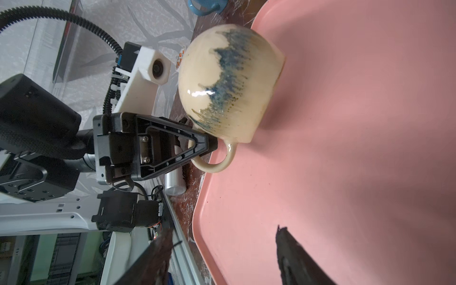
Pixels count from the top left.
Question: how far is the cream ceramic mug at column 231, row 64 away from the gripper tips
A. 211 mm
B. 57 mm
C. 110 mm
D. 30 mm
Answer: C

